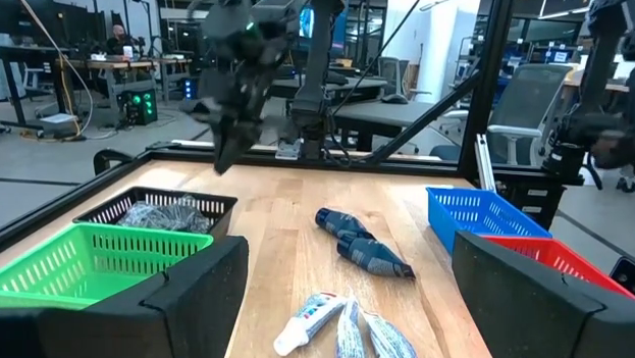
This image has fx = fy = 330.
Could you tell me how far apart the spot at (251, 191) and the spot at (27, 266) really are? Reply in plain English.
That's roughly 0.348 metres.
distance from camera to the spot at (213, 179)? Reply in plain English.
Roughly 0.652 metres.
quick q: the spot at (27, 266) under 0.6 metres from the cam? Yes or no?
yes
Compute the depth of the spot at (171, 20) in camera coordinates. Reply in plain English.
Its depth is about 3.910 metres.
